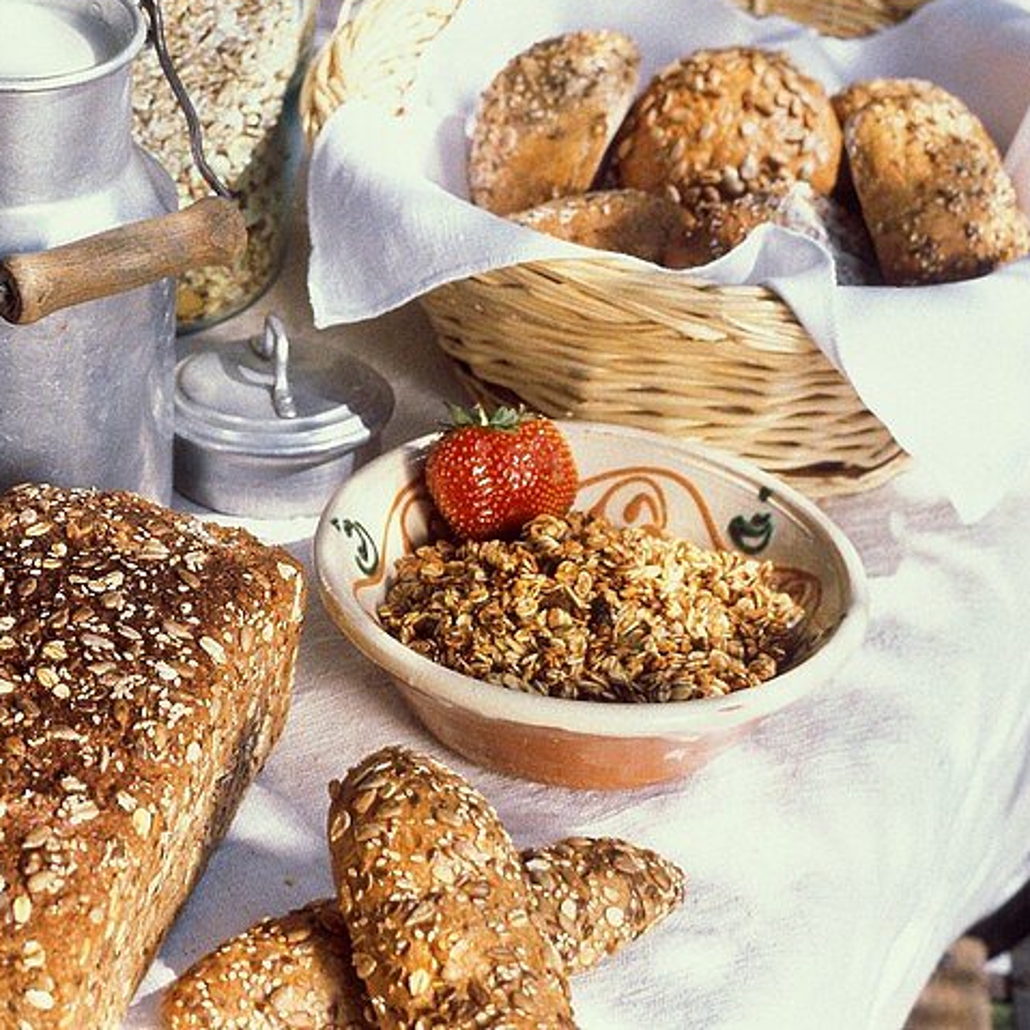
Query: How far would I have to move to get from the ceramic bowl of granola near <596, 611> to the white cloth in basket near <876, 338> in a straight line?
a. 653 mm b. 236 mm c. 142 mm d. 392 mm
Result: c
Query: How much does the ceramic bowl of granola near <596, 611> measure along its longest side?
a. 871 mm b. 512 mm c. 301 mm d. 177 mm
Result: d
